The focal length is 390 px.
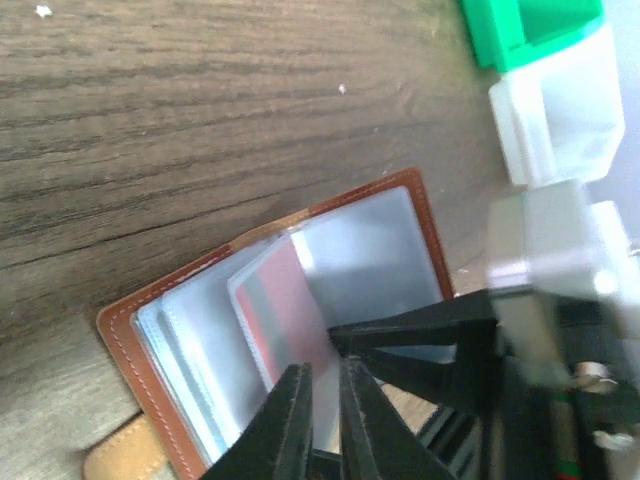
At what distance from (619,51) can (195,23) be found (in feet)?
1.929

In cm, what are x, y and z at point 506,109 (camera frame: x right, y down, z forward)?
(16.8, -12.3, 35.8)

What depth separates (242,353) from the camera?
0.159m

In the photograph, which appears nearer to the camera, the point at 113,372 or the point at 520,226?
the point at 520,226

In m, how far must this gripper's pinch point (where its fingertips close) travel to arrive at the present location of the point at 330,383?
0.089

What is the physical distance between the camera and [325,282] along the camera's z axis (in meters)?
0.186

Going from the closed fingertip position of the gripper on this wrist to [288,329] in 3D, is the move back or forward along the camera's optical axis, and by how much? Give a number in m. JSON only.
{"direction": "forward", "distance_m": 0.063}

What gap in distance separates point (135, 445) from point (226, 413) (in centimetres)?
3.3

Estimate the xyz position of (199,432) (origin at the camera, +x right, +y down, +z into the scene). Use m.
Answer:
(-0.048, 0.073, 0.150)

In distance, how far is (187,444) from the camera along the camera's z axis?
5.84 inches

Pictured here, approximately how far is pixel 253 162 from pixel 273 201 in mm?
21

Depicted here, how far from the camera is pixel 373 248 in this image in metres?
0.193

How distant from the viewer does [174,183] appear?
0.511 feet

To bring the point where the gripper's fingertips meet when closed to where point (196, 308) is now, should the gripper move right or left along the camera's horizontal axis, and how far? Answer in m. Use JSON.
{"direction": "left", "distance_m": 0.048}

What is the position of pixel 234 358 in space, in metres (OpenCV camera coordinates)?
(-0.036, 0.046, 0.156)

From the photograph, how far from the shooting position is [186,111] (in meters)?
0.161

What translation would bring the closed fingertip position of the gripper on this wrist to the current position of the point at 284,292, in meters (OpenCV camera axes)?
(-0.017, -0.015, 0.066)

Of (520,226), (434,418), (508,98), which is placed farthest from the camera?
(508,98)

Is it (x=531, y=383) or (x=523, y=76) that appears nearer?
(x=531, y=383)

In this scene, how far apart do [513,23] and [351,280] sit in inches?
11.09

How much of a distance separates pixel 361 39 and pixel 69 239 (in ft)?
0.675

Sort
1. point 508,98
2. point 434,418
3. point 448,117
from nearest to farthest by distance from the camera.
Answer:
point 434,418
point 448,117
point 508,98

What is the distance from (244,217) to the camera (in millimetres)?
178

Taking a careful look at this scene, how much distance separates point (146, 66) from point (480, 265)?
0.294m

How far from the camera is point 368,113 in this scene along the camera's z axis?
246 millimetres

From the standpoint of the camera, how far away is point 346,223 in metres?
0.188

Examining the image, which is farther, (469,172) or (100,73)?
(469,172)
